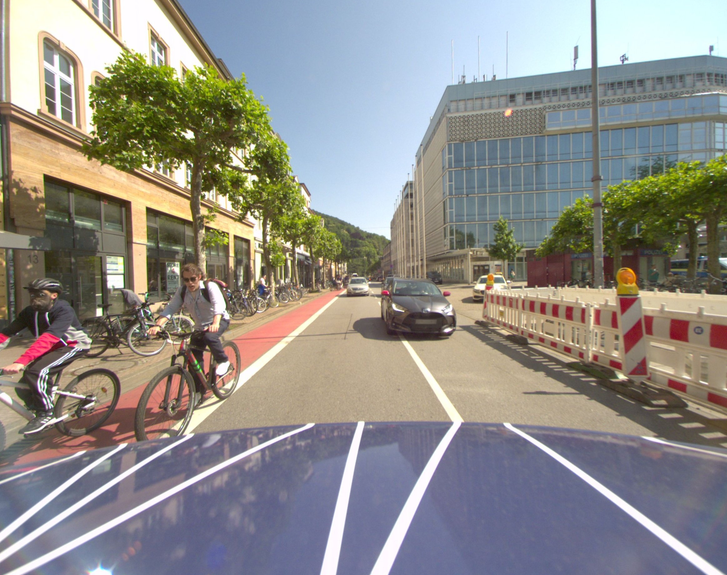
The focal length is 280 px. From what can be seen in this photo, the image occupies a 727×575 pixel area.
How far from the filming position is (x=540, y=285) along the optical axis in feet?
79.9

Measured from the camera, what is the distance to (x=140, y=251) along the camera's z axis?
11615 mm

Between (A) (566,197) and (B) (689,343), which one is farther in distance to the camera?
(A) (566,197)

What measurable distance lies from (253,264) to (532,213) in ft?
130

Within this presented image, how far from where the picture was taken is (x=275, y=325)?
10598 millimetres

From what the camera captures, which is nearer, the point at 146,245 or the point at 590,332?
the point at 590,332

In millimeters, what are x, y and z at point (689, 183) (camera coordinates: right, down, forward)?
(11705, -3736, 10208)

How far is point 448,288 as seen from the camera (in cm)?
2957

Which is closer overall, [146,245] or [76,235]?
[76,235]

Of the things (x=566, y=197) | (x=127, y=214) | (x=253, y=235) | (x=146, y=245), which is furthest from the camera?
(x=566, y=197)

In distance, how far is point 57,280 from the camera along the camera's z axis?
8597 mm

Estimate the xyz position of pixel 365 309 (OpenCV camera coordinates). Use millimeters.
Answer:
(116, 1102, 14252)

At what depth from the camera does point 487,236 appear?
143 feet

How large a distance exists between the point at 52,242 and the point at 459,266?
41.9 metres

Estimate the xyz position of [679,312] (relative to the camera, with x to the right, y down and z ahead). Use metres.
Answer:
(6.00, 0.47, 5.46)

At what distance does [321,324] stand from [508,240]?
2503cm

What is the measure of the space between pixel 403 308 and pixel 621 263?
14.7 metres

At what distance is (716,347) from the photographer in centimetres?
311

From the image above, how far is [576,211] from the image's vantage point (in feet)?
50.1

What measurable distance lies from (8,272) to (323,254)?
27070 mm

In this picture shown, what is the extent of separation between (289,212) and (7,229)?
27.8ft

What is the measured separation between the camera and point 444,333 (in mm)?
7537

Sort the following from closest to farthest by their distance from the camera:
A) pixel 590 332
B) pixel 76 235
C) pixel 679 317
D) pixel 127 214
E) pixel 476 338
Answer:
pixel 590 332, pixel 679 317, pixel 476 338, pixel 76 235, pixel 127 214
